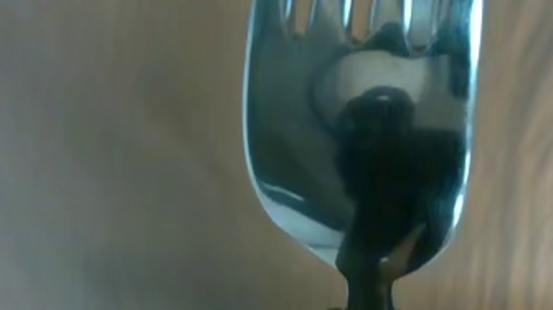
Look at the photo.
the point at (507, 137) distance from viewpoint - 0.177 metres
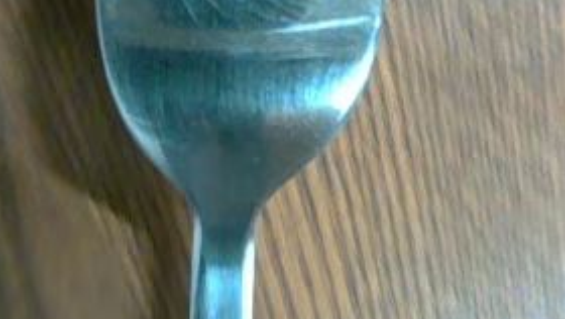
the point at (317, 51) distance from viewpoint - 0.070 metres
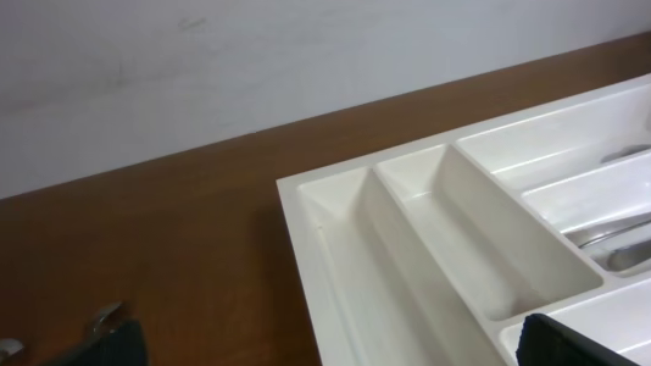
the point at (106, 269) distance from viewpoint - 0.400 metres
